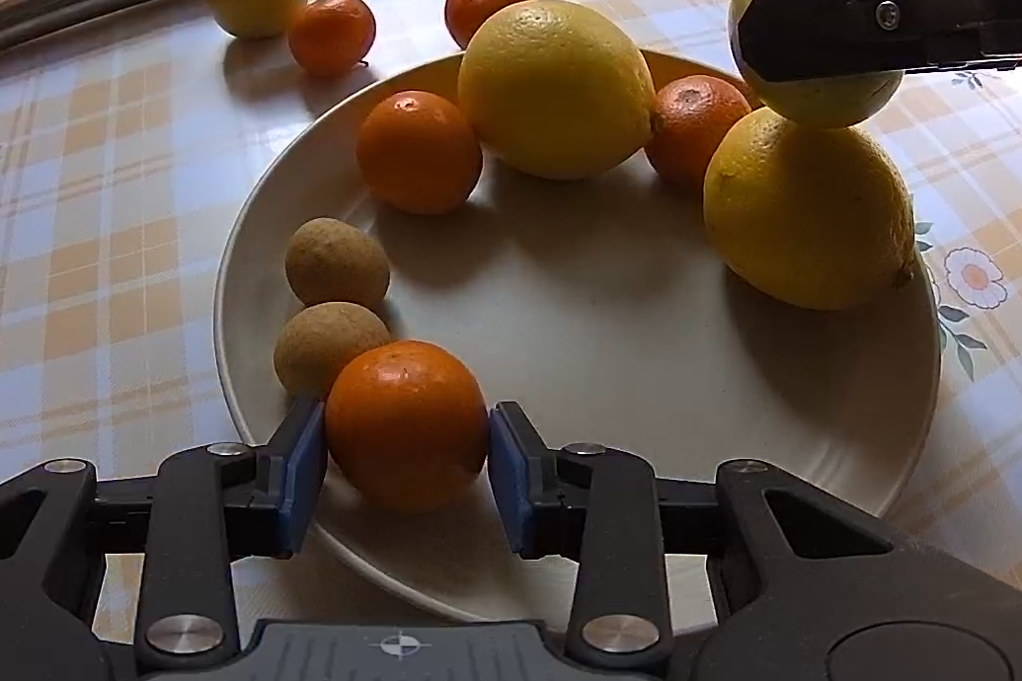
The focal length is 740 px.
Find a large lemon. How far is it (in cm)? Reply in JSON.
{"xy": [555, 84], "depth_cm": 20.4}
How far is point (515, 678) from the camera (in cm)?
5.4
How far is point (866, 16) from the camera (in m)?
0.108
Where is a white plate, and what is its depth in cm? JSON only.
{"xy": [589, 303], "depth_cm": 20.3}
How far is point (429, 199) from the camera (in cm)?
22.0
